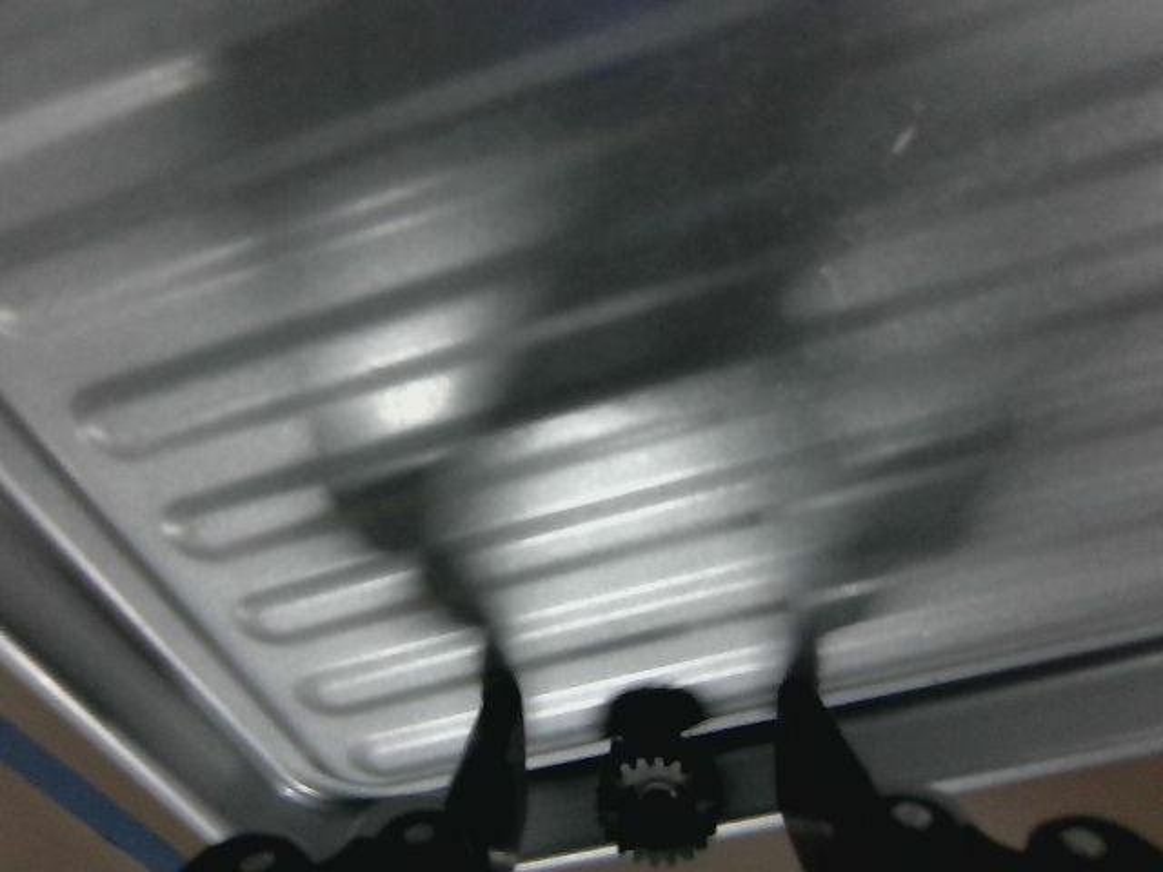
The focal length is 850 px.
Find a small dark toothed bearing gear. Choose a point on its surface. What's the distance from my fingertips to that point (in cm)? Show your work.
Where the fingertips would meet: at (647, 740), depth ~ 16.0 cm
Small dark toothed bearing gear: at (660, 800), depth ~ 14.2 cm
Ahead = object depth - fingertip depth = 14.2 - 16.0 = -1.8 cm
Right of the fingertips ~ 0.1 cm
Down from the fingertips ~ 0.4 cm
Straight-line distance = sqrt(ahead**2 + right**2 + down**2) = sqrt((-1.8)**2 + 0.1**2 + 0.4**2) = 1.8 cm
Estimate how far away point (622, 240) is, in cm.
9.9
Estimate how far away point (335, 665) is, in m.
0.142
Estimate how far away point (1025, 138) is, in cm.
9.4
